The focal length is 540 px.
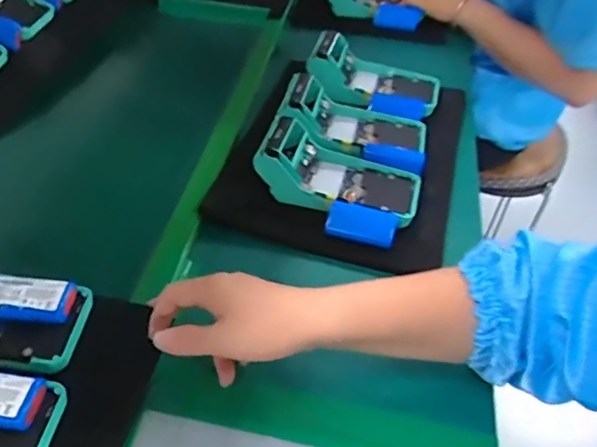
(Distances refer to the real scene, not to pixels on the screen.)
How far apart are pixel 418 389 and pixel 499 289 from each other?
12.9 centimetres

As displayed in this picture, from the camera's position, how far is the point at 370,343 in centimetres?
39.0

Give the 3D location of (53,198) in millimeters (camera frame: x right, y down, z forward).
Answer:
(-335, -34, 736)

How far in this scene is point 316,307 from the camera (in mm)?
389

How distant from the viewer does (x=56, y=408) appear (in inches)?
15.00

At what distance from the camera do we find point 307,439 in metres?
0.412

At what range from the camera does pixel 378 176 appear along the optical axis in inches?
23.79

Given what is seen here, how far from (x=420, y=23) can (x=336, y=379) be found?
0.637 m

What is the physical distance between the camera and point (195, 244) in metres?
0.544

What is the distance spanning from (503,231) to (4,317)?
1.255 m

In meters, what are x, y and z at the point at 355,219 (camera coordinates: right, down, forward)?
(0.057, -0.004, 0.541)

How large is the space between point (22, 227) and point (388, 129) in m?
0.504

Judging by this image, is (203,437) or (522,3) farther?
(522,3)

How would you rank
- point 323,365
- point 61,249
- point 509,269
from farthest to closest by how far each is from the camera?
1. point 61,249
2. point 323,365
3. point 509,269

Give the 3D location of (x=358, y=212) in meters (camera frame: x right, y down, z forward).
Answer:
(0.060, -0.011, 0.541)

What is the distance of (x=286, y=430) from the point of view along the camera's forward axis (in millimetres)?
417

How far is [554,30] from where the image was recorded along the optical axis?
82.7cm

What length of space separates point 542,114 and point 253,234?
0.630 m

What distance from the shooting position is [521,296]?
0.359 metres

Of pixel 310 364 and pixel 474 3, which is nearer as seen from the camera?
pixel 310 364

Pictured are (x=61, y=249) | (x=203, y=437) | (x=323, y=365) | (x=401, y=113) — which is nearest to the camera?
(x=203, y=437)

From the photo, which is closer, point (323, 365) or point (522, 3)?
point (323, 365)
